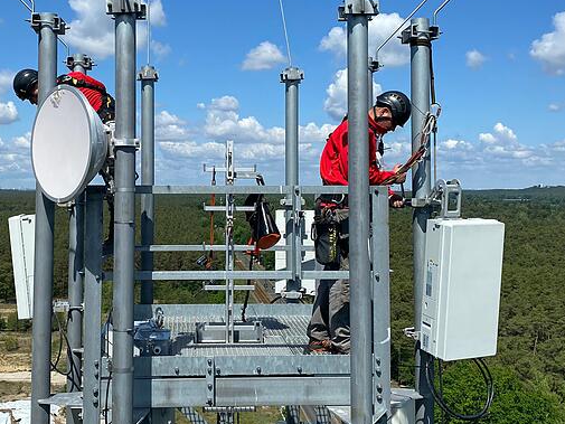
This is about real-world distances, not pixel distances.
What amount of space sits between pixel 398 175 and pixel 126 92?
2.54m

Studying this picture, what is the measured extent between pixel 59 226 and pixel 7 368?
12.2 m

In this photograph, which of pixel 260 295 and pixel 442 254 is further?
pixel 260 295

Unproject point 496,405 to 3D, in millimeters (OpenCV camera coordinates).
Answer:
(8519, 7746, 28232)

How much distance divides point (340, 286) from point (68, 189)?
2.79 metres

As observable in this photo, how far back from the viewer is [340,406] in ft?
19.3

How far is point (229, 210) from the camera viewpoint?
7.17 m

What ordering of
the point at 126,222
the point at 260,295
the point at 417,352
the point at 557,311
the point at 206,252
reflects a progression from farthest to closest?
the point at 557,311, the point at 260,295, the point at 206,252, the point at 417,352, the point at 126,222

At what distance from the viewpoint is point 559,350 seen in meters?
41.6

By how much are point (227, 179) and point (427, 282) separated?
275 cm

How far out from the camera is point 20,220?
692cm

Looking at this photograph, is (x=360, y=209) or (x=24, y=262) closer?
(x=360, y=209)

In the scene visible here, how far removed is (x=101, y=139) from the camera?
504 centimetres

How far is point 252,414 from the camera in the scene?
3344 cm

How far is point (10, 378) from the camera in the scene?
41663 millimetres

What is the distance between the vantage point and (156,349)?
6.11 metres

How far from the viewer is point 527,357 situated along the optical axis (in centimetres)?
3932

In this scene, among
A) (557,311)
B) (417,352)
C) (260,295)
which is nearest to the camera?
(417,352)

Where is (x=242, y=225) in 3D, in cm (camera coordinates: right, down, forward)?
(-245, 81, 4189)

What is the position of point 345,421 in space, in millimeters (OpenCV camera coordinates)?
(542, 1817, 6033)

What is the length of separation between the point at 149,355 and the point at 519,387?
2779 cm

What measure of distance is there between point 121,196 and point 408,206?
2.61 meters

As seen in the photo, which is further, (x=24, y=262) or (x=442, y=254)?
(x=24, y=262)
